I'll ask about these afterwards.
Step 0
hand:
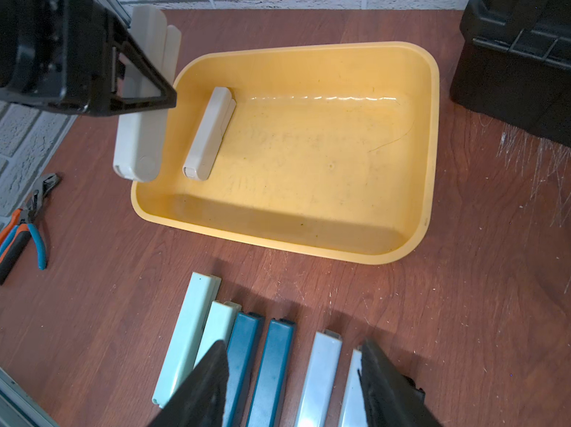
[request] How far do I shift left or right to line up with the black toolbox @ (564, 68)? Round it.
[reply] Right by 0.22 meters.
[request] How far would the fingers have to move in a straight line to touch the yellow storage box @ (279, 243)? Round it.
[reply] About 0.15 meters.
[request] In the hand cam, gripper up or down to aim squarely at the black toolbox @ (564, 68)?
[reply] Up.
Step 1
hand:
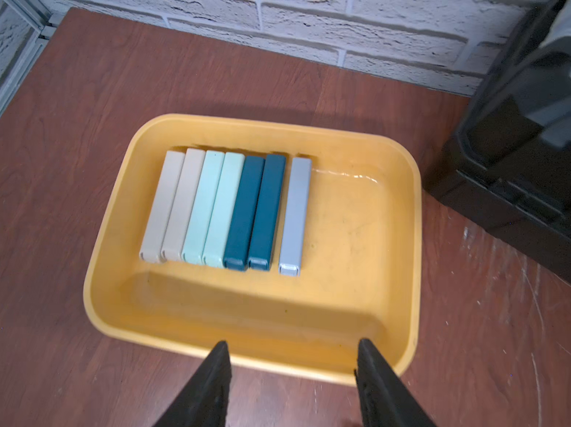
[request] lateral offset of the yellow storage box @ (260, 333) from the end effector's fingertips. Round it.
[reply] Left by 0.05 meters.
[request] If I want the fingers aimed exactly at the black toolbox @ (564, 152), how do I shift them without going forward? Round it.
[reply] Right by 0.20 meters; up by 0.05 meters.
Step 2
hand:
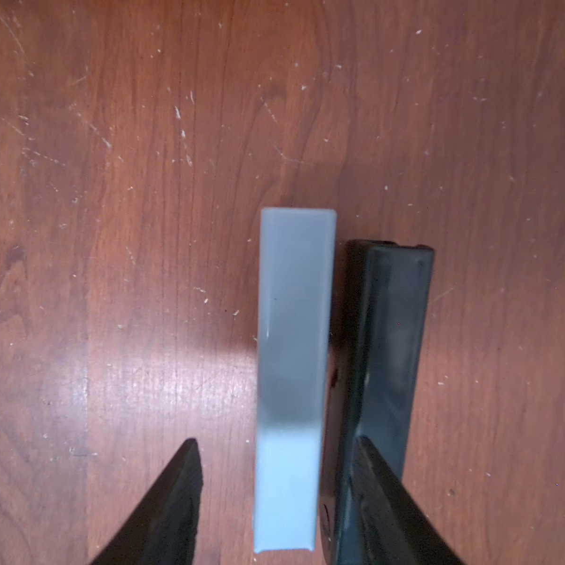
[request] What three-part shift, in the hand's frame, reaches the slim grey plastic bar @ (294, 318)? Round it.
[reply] Right by 0.00 meters; up by 0.03 meters; forward by 0.03 meters.
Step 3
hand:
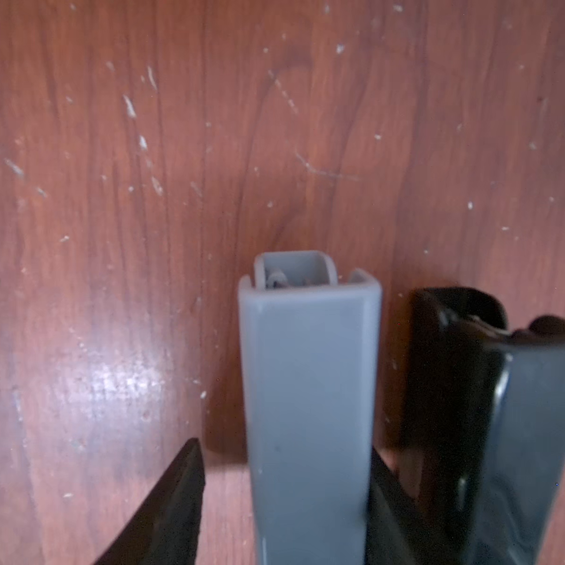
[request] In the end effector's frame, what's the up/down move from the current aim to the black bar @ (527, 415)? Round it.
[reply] Up by 0.03 meters.
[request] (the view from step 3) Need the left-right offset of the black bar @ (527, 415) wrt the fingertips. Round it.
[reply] Right by 0.05 meters.
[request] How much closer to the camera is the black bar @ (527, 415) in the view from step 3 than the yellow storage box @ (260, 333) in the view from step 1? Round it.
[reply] 0.24 meters.
